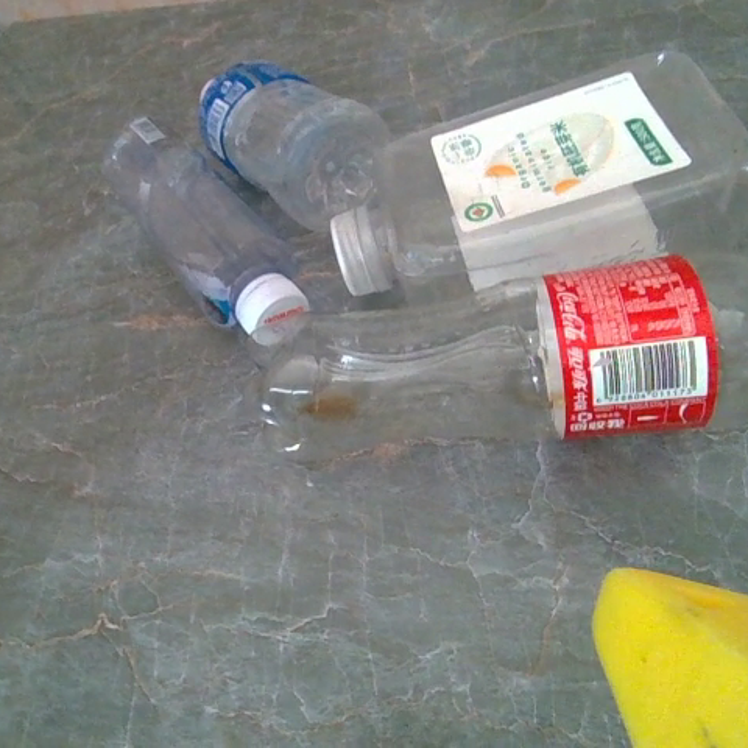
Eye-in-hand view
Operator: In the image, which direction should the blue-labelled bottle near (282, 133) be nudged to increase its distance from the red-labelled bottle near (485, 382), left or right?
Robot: left
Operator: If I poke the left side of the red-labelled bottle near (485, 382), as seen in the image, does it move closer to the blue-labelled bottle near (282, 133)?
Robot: no
